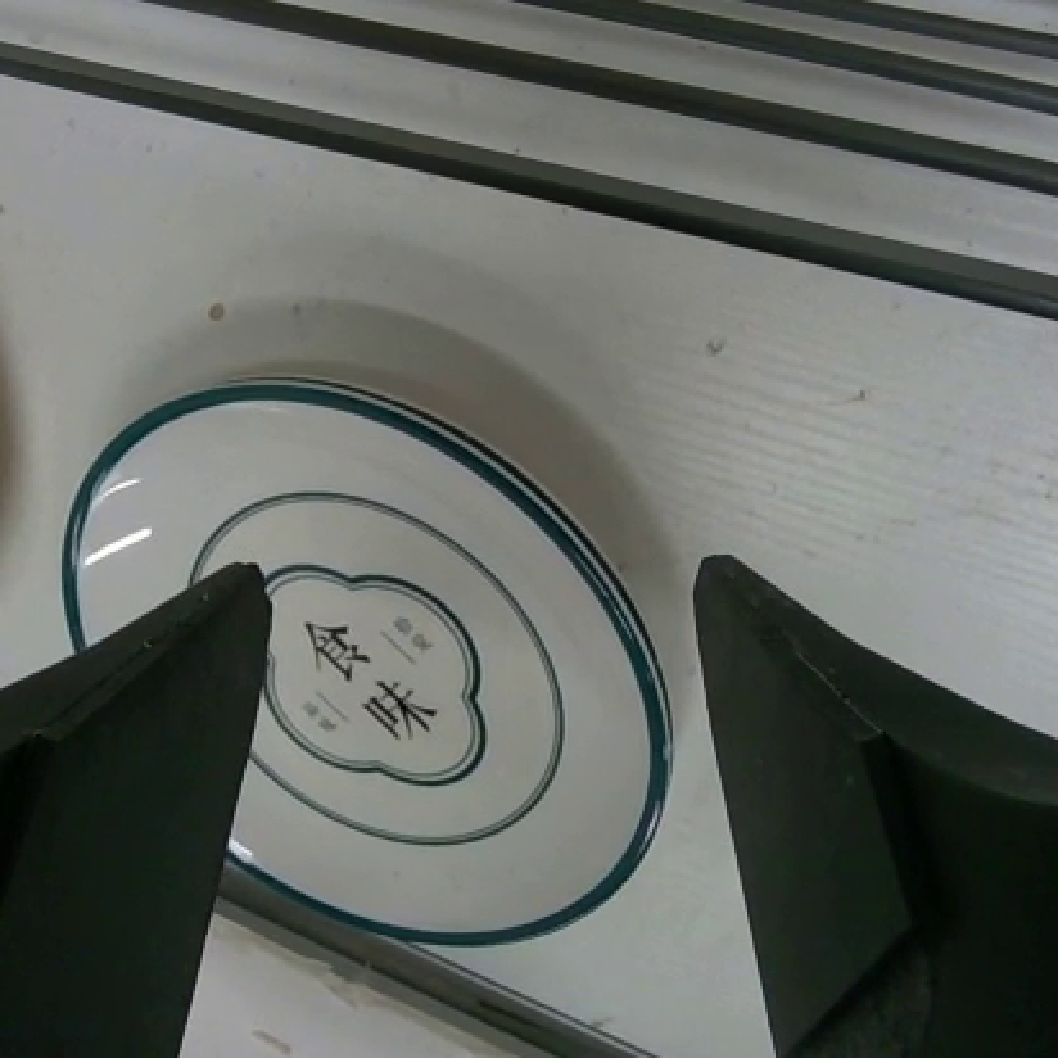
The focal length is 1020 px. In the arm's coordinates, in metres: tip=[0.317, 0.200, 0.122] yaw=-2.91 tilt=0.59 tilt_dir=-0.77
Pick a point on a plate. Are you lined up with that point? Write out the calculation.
Plate: at (455, 776)
Spot straight below the gripper: (636, 381)
Offset right in the image ≈ -0.047 m
Offset up in the image ≈ -0.120 m
Image right, in the arm's axes = (cos(yaw), sin(yaw)) = (cos(-2.91), sin(-2.91)) = (-0.973, -0.230)
Image up, in the arm's axes = (-sin(yaw), cos(yaw)) = (0.230, -0.973)
Move = offset right × image right + offset up × image up = -0.047 × (-0.973, -0.230) + (-0.120) × (0.230, -0.973) = (0.018, 0.128) m
New position = tip + move = (0.317, 0.200) + (0.018, 0.128) = (0.335, 0.328) m
Length of the move = √(0.018² + 0.128²) = 0.129 m
Lined up (within 0.02 m)? 0.129 ≥ 0.02, so no
